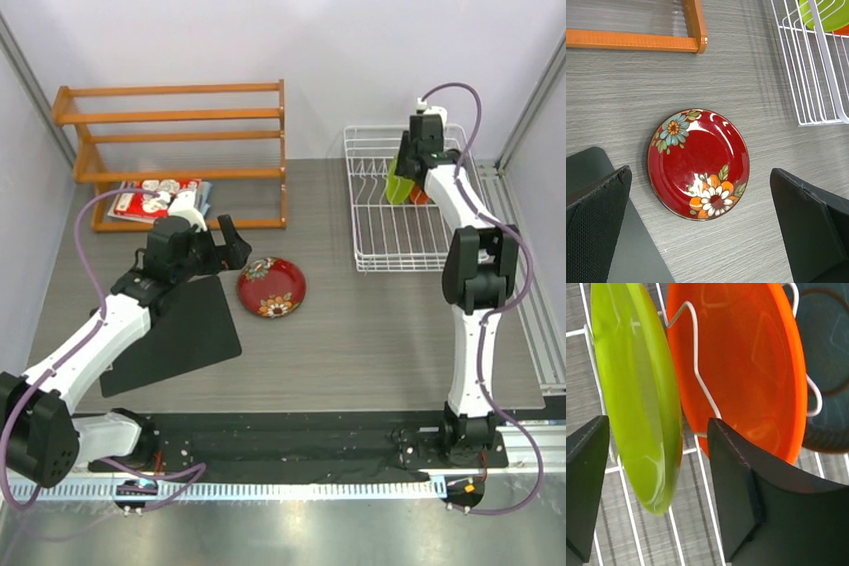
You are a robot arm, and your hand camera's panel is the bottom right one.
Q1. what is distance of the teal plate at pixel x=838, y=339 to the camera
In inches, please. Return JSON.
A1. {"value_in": 7.0}

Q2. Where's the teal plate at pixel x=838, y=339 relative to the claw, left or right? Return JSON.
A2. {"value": "right"}

